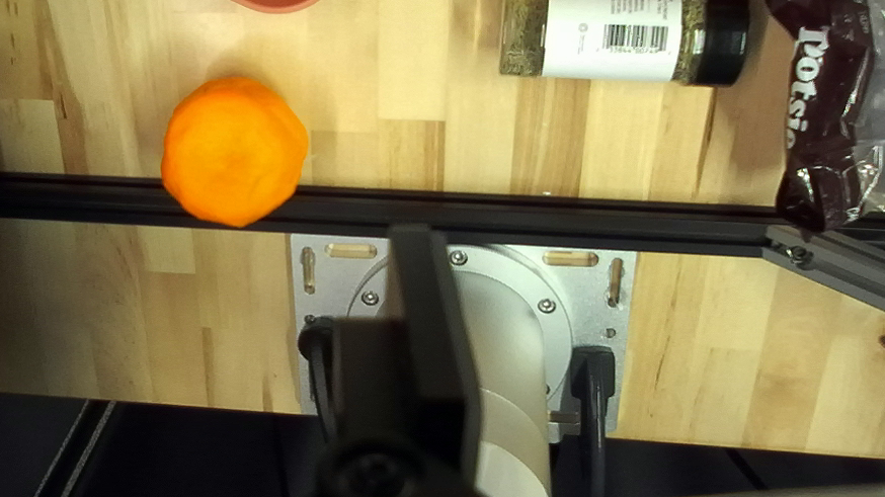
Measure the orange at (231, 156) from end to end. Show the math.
Actual span ≈ 7.3 cm
Edges: (210, 221), (257, 81)
Apparent span = √((257 − 210)² + (221 − 81)²) = 148 px
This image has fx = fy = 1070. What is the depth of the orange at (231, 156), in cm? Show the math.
Depth = focal length × actual span ÷ apparent span = 1070 × 7.3 ÷ 148 = 52.8 cm
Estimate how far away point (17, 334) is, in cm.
67.0
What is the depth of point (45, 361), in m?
0.678
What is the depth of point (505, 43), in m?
0.485
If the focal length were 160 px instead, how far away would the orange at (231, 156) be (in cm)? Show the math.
Depth = focal length × actual span ÷ apparent span = 160 × 7.3 ÷ 148 = 7.9 cm
